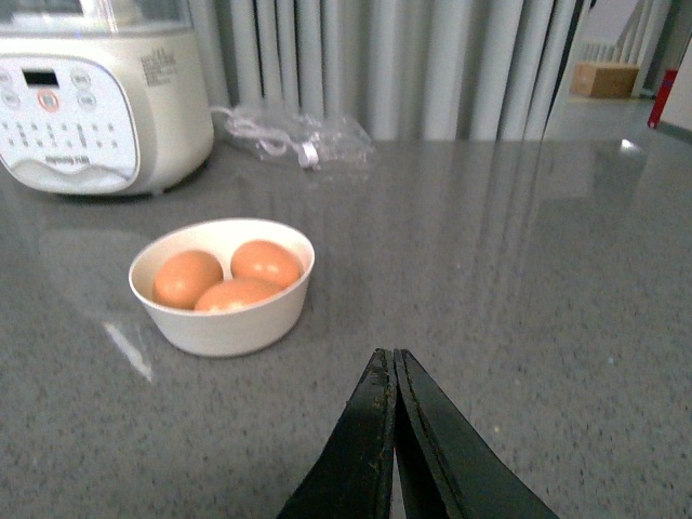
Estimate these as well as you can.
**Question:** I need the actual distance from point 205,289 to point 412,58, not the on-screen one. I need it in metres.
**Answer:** About 0.560 metres.

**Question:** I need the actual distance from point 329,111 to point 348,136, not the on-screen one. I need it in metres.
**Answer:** About 0.136 metres.

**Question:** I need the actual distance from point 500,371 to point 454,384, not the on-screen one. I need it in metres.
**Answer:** About 0.032 metres.

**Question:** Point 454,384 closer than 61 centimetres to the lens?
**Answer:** Yep

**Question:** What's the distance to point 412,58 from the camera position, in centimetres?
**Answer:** It's 67.7 centimetres away.

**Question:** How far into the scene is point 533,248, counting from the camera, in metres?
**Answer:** It's roughly 0.398 metres from the lens.

